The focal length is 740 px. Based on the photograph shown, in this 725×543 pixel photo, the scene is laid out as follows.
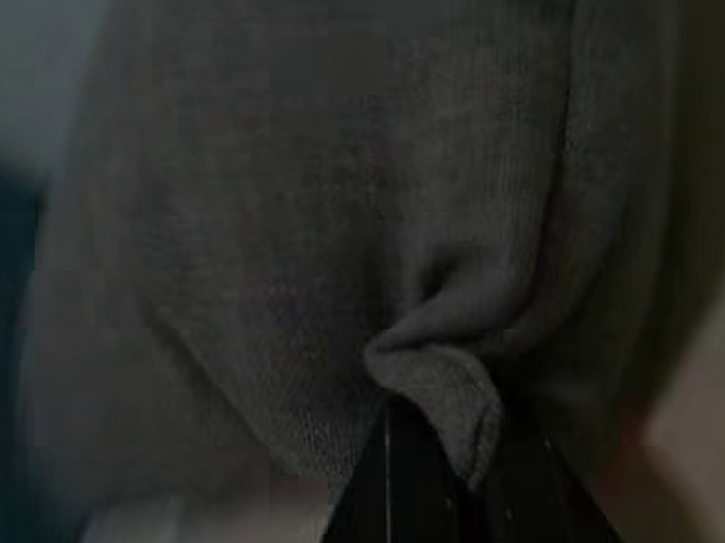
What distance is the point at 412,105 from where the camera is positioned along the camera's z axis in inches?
3.93

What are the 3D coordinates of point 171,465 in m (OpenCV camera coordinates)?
(-0.032, 0.033, 0.125)

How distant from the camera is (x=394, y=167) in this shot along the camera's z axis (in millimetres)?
97

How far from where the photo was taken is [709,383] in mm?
114

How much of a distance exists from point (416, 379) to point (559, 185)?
0.03 meters

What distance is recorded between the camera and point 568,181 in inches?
3.52

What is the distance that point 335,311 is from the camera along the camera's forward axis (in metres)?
0.10

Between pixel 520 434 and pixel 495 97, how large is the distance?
0.134 ft

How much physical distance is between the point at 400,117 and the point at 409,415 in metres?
0.04

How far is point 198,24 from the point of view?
11.5 cm

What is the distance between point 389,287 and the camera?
95 millimetres

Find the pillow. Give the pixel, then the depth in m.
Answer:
[387,172], 0.097 m

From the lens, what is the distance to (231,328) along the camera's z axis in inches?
4.07

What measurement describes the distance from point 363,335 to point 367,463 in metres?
0.02

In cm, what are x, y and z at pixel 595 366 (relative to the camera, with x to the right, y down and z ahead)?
(3.0, 1.2, 9.4)
